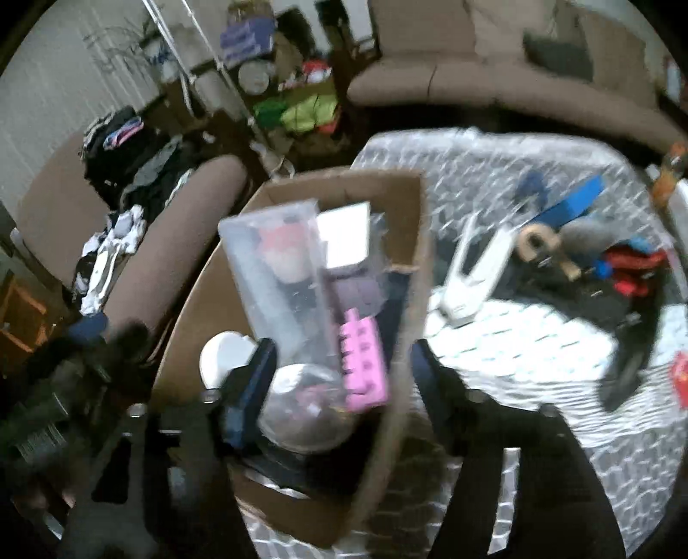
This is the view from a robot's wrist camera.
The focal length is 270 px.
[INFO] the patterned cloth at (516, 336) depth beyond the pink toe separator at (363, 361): 3.8 centimeters
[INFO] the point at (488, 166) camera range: 39.8 centimeters
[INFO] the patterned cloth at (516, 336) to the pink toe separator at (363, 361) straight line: 18.1 centimeters
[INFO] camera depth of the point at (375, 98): 90.1 centimeters
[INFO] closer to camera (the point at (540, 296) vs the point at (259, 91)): the point at (540, 296)
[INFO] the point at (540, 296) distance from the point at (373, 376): 22.2 centimeters
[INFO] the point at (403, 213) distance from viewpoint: 26.2 centimeters
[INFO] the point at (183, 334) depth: 20.4 centimeters
